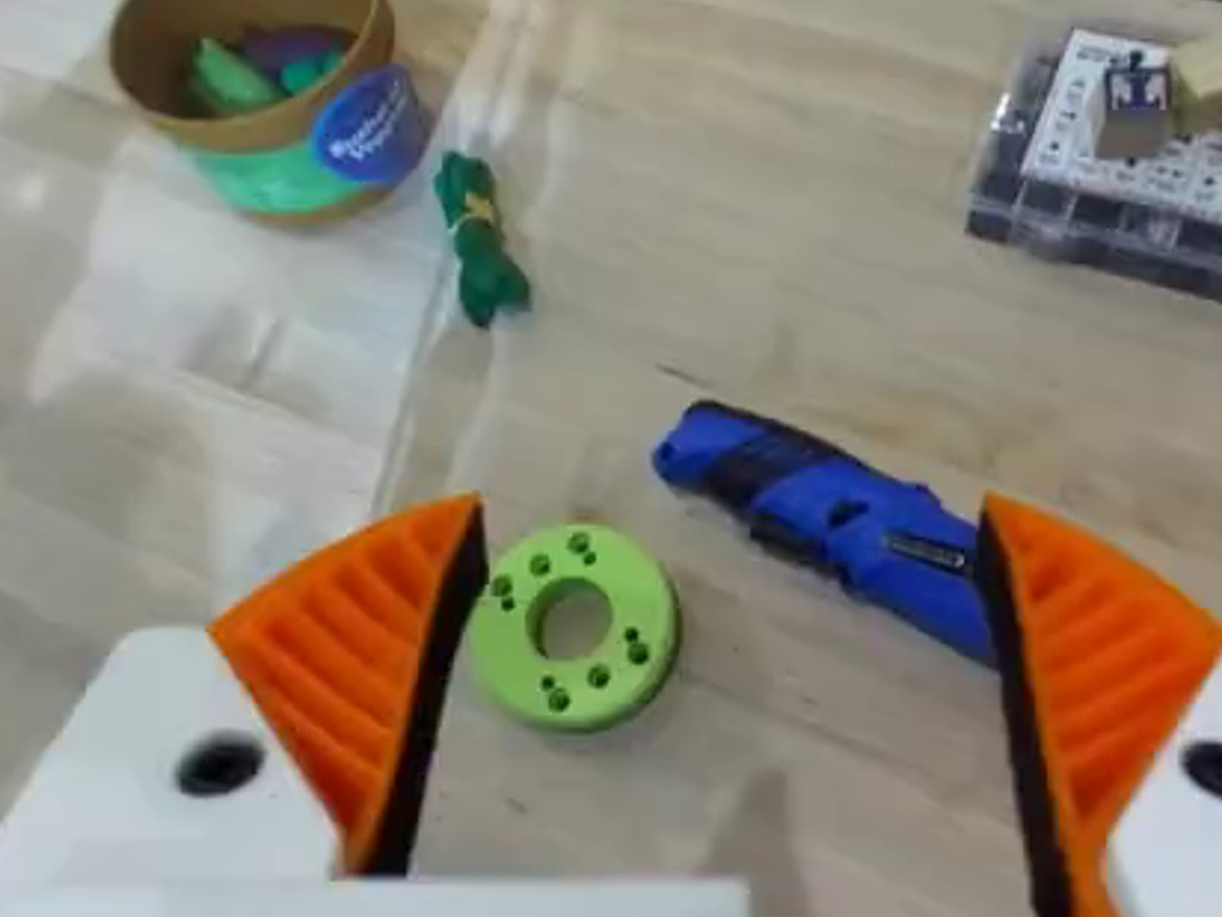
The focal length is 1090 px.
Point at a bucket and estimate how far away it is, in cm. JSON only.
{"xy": [286, 182], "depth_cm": 53.5}
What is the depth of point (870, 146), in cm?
55.3
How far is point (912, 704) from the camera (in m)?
0.442
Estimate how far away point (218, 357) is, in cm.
55.7
